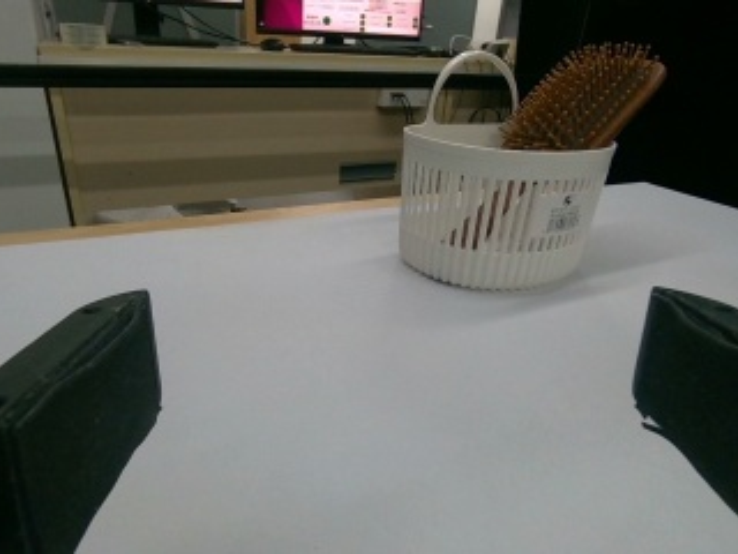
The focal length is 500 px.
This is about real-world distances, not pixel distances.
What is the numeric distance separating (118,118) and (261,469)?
1.314 meters

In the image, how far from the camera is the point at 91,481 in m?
0.067

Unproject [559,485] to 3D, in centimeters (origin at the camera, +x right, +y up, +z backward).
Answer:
(7.7, -8.5, -20.7)

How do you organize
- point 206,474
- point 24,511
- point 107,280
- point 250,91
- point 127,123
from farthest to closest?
1. point 250,91
2. point 127,123
3. point 107,280
4. point 206,474
5. point 24,511

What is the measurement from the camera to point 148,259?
0.381 m

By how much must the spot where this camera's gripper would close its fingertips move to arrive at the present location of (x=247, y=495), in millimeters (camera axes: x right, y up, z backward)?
(-50, -77, -77)

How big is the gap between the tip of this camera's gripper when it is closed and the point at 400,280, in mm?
263

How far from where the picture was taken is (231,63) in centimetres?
126.7

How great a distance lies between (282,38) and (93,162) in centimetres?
79.4

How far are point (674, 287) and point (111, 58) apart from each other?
4.151 ft

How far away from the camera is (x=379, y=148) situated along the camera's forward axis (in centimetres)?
167.1

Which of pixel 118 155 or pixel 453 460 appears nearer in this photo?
pixel 453 460

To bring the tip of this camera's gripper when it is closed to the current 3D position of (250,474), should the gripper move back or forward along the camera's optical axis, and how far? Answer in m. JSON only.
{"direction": "forward", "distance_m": 0.086}

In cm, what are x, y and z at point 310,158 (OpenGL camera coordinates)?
(-18.7, 37.4, -157.1)

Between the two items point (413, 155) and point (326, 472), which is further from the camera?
point (413, 155)

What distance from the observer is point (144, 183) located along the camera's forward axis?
1.363 meters

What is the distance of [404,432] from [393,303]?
126 mm

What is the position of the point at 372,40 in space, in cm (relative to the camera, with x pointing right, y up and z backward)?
(1.1, 86.6, -183.2)

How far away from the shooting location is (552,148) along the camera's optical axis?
38.6 centimetres

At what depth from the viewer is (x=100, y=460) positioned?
69 mm

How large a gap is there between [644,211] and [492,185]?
13.41 inches

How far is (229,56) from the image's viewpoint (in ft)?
4.228

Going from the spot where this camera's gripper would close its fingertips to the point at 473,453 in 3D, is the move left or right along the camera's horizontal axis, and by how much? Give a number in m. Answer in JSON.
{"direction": "right", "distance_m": 0.042}

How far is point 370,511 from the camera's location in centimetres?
18.9

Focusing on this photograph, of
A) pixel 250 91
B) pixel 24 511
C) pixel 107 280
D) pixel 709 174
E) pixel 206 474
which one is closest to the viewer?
pixel 24 511

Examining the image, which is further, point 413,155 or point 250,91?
point 250,91

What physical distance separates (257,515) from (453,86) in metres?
1.351
